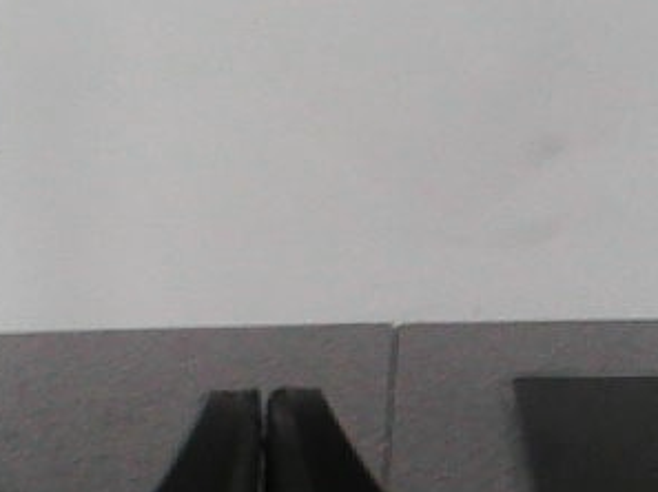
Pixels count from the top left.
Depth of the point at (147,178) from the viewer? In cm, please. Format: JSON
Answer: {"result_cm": 65.9}
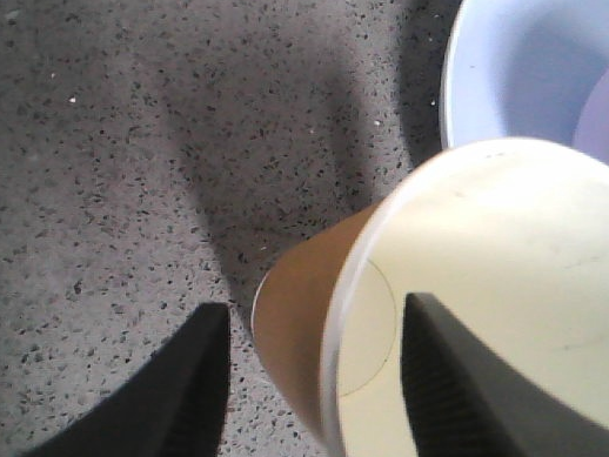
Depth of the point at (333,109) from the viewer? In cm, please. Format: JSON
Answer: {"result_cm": 23.4}
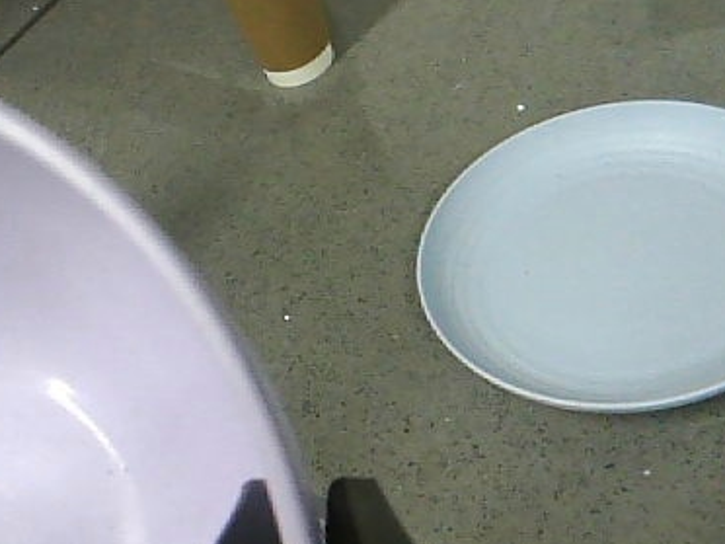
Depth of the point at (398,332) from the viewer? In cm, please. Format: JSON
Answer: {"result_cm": 58.2}
